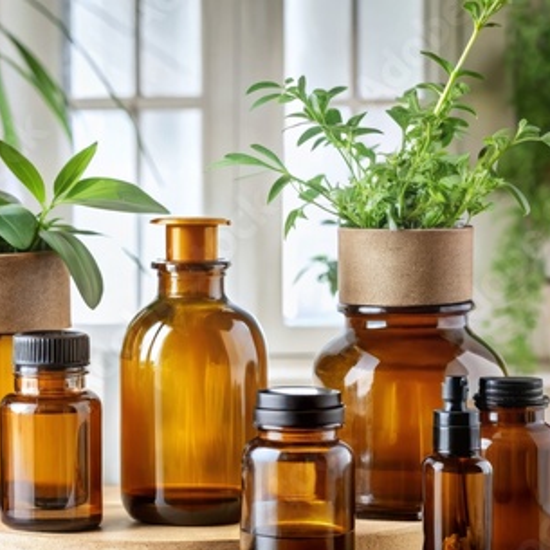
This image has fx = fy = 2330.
Operator: Say whether the spot at pixel (334, 199) is located less than 0.47 m from the camera that shot this. Yes or no?
Robot: No
Operator: Say whether the spot at pixel (65, 531) is located less than 0.57 m from the camera that shot this. Yes or no?
Robot: No
Operator: Say whether the amber apothecary bottle at (186, 388) is located less than 0.62 m from the camera that shot this. Yes or no?
Robot: No
Operator: Say whether the round wooden tray is located less than 2 m from the camera that shot this. Yes or no?
Robot: Yes
Operator: Say whether the spot at pixel (267, 496) is located less than 1.5 m from the camera that shot this. Yes or no?
Robot: Yes
Operator: Say whether the spot at pixel (415, 345) is located less than 2.6 m from the camera that shot this. Yes or no?
Robot: Yes
Operator: Please estimate how far the amber apothecary bottle at (186, 388) lies from the round wooden tray at (123, 541).
Robot: 0.076 m
Operator: Measure the spot at pixel (415, 345) to the spot at pixel (65, 531), straight line.
Robot: 0.176 m
